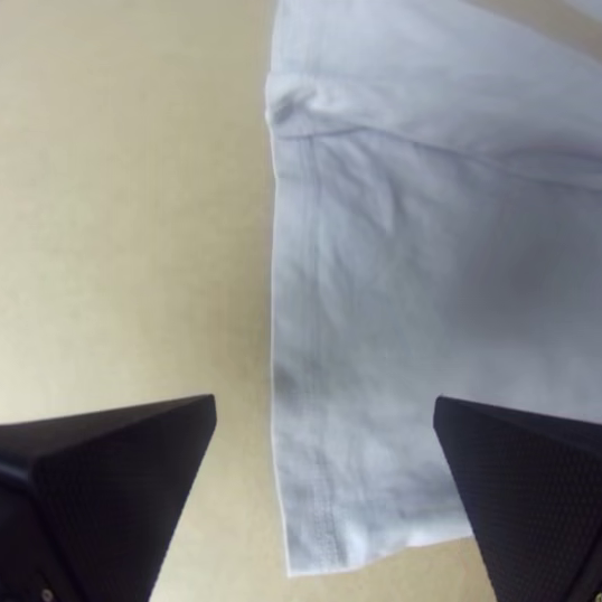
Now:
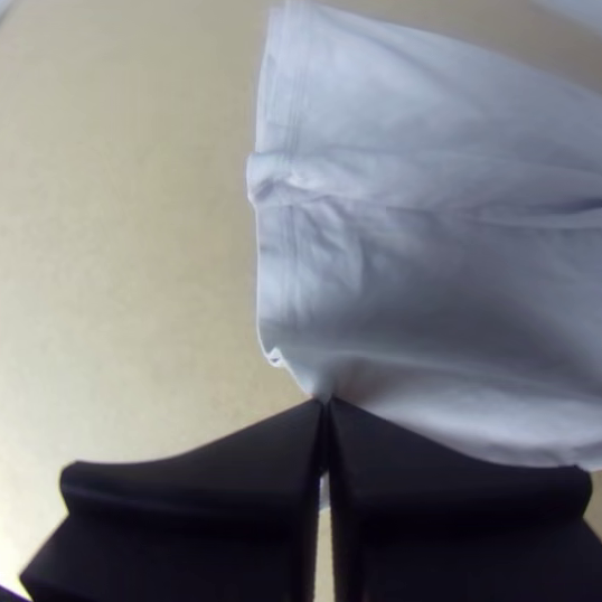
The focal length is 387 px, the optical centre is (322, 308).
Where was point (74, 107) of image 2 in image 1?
[73, 51]
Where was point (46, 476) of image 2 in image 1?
hidden
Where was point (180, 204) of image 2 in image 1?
[184, 136]
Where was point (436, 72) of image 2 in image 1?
[455, 31]
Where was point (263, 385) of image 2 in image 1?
[276, 337]
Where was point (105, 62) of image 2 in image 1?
[109, 10]
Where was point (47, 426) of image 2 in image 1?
[13, 391]
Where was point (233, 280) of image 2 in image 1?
[242, 215]
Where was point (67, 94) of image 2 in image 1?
[67, 40]
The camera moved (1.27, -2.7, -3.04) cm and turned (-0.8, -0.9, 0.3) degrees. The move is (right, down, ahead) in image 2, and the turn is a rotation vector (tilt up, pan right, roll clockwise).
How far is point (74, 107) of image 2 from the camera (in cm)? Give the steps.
Same point in image 1: (73, 51)
Lens distortion: too large to triangulate
Depth: about 19.1 cm
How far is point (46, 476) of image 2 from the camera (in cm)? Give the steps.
Same point in image 1: hidden, so can't triangulate
Depth: about 15.1 cm
